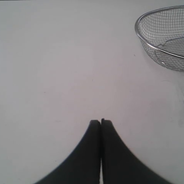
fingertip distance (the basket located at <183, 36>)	40.9 centimetres
